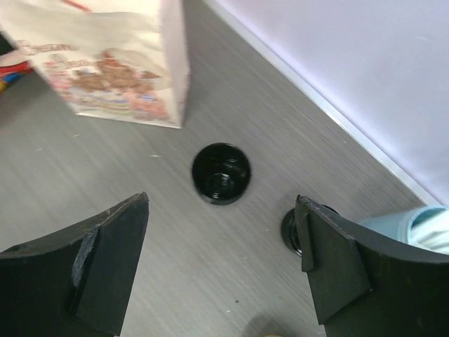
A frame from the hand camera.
How far off is the light blue cup at (395, 226) from whoever took this picture in mm?
Answer: 397 mm
Need the left-right offset of the light blue cup at (395, 226) wrt the fingertips. In mm, please.
Answer: Right by 250 mm
